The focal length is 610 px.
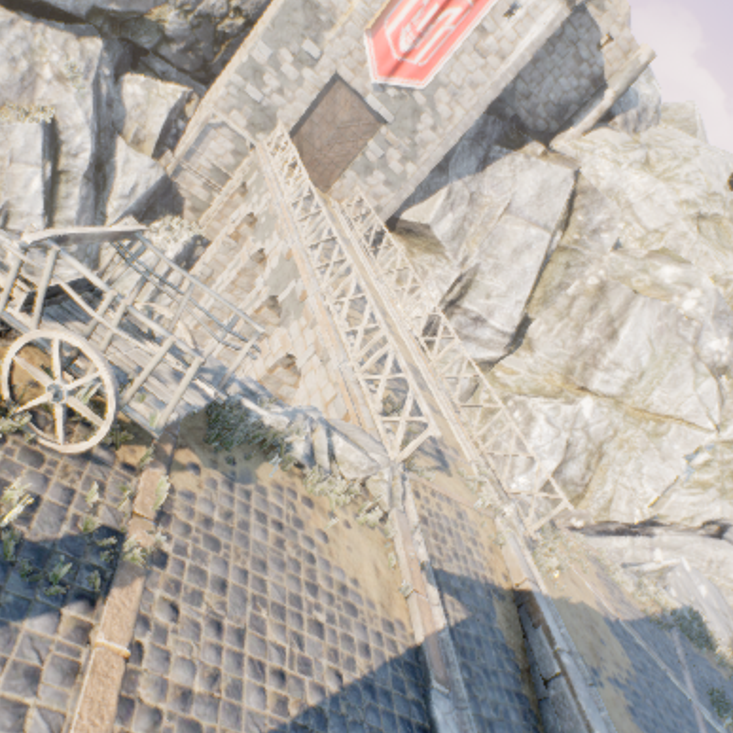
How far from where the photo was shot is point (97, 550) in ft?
17.7

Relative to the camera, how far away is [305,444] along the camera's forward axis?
29.5 ft

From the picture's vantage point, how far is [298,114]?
24.4 m

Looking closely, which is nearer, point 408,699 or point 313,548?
point 408,699

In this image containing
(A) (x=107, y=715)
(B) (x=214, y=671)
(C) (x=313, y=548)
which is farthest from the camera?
(C) (x=313, y=548)

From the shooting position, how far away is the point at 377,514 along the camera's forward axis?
29.9ft

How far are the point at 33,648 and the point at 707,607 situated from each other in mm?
20025

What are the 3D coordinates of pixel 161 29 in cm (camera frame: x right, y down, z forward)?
(-754, -1238, 2227)

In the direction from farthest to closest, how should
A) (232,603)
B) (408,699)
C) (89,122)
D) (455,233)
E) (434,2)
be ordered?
(455,233) > (434,2) > (89,122) > (408,699) > (232,603)

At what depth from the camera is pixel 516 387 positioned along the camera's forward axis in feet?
96.2

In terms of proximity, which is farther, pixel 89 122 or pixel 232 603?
pixel 89 122

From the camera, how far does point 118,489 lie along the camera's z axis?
240 inches

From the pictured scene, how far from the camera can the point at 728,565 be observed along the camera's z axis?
73.9 feet

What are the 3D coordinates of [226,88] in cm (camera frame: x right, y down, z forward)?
(-536, -1060, 2311)

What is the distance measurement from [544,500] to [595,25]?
21.9 m

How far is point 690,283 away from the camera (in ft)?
95.3

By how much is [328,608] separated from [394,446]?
402 cm

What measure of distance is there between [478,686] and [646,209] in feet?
91.1

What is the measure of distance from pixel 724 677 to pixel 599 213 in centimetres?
2179

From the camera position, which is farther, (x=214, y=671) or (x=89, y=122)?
(x=89, y=122)

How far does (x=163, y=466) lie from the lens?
673 centimetres

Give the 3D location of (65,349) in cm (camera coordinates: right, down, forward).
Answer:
(-288, -16, 572)

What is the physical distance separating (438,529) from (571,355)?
20308 mm
